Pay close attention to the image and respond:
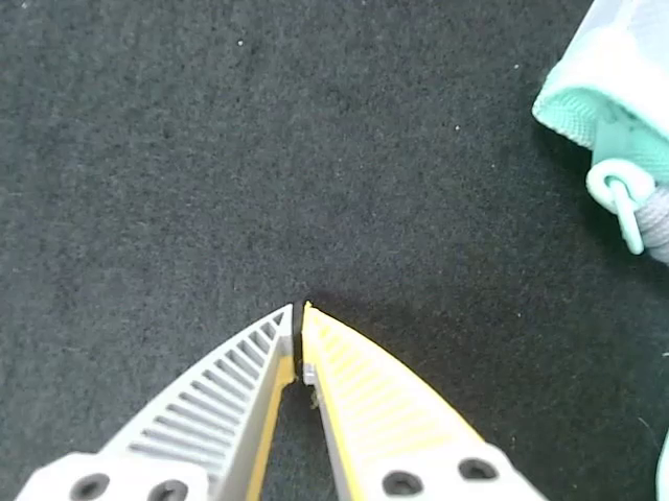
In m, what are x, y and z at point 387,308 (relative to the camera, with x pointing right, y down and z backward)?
(0.018, 0.021, -0.165)

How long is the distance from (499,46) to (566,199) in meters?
0.061

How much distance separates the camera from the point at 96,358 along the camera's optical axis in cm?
16.4

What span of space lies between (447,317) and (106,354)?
11.9 centimetres

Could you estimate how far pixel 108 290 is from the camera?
166 millimetres

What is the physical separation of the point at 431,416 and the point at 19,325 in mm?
148

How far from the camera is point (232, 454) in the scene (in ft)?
0.282

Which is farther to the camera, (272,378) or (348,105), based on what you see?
(348,105)

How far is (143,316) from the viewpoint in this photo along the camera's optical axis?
0.543 ft

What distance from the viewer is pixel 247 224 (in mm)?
168

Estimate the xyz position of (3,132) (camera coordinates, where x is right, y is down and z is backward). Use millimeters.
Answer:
(-121, -43, -173)

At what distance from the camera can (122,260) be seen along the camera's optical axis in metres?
0.167

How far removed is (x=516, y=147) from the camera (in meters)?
0.170

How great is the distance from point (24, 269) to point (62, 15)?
9.6 centimetres

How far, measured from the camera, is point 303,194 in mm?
169

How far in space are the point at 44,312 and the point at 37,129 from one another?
0.219ft

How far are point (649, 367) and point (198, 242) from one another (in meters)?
0.161

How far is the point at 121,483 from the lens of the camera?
73mm

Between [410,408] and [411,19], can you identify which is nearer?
[410,408]

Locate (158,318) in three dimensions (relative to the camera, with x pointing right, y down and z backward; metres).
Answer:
(-0.062, 0.024, -0.165)

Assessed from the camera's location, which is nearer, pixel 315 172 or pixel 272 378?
pixel 272 378
